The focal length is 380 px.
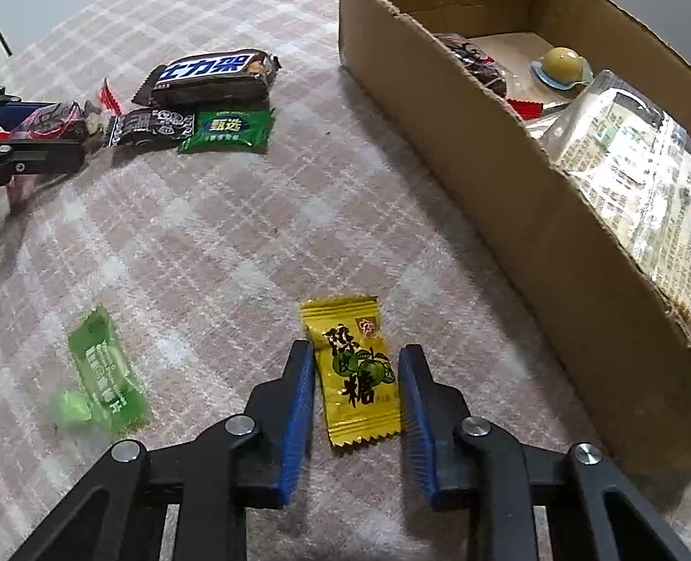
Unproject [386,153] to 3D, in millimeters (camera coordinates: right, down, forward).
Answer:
(19, -57, 164)

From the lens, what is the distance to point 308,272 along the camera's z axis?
14.1 centimetres

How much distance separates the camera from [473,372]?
12.6 cm

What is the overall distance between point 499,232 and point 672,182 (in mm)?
88

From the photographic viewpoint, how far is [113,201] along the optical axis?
0.15 m

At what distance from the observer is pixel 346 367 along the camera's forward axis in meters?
0.12

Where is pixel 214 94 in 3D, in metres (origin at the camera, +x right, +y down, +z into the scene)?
(-0.067, -0.093, 0.167)

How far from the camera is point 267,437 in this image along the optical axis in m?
0.08

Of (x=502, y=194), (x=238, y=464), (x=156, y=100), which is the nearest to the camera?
(x=238, y=464)

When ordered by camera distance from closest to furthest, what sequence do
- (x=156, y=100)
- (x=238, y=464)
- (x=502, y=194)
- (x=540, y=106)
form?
(x=238, y=464) < (x=502, y=194) < (x=540, y=106) < (x=156, y=100)

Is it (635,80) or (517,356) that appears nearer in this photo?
(517,356)

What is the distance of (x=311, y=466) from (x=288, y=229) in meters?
0.09

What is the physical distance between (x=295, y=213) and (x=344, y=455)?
0.09 m

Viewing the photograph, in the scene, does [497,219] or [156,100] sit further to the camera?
[156,100]

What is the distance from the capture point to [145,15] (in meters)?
0.23

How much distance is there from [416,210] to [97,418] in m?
0.15

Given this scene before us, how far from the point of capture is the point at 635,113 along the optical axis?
0.12 metres

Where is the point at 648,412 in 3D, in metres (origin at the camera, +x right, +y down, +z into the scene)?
(0.091, 0.042, 0.082)

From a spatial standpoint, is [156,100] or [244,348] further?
[156,100]

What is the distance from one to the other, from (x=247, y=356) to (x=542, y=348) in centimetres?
10.8

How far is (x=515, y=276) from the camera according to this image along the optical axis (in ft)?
0.43

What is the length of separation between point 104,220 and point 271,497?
5.76 inches

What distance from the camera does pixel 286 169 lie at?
160 mm
